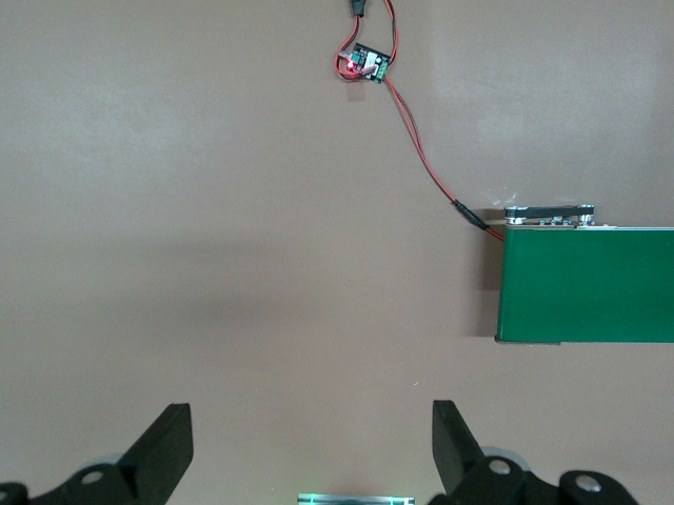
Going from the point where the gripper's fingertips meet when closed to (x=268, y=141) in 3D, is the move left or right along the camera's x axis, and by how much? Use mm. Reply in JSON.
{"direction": "left", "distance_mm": 89}

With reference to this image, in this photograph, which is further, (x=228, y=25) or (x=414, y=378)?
(x=414, y=378)

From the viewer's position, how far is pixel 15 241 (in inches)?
24.00

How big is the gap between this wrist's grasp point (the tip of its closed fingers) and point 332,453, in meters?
0.561

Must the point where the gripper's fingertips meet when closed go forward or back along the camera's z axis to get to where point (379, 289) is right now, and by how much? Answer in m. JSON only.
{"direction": "forward", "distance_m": 0.435}

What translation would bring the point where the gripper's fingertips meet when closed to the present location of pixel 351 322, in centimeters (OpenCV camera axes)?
(2.7, 3.6, 44.8)

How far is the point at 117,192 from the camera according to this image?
0.587 meters

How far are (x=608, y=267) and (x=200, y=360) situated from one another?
58.8cm

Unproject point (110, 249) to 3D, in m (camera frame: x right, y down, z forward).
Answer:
(-0.344, -0.011, 0.606)

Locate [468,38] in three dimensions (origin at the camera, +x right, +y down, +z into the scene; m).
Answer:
(0.164, -0.282, 0.521)

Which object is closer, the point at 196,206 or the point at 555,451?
the point at 196,206

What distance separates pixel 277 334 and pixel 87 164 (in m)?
0.367

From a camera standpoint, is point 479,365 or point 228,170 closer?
point 228,170

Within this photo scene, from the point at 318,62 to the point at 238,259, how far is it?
294mm

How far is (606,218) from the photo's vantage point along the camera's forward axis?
56.1cm

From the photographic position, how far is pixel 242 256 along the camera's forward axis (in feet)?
1.963

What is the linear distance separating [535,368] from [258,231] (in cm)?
46.2

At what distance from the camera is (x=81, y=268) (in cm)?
61.4

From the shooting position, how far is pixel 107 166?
57.9 cm

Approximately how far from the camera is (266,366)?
2.081 ft

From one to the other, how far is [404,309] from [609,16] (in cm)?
46.0

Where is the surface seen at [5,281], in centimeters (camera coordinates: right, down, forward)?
(-51.6, 3.8, 62.4)

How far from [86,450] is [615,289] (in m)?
0.846

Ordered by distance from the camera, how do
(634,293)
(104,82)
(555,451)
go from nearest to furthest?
(634,293) < (104,82) < (555,451)

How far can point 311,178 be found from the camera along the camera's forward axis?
57.0 cm

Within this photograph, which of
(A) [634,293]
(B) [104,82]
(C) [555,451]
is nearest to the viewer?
(A) [634,293]

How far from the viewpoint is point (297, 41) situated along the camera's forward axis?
532mm
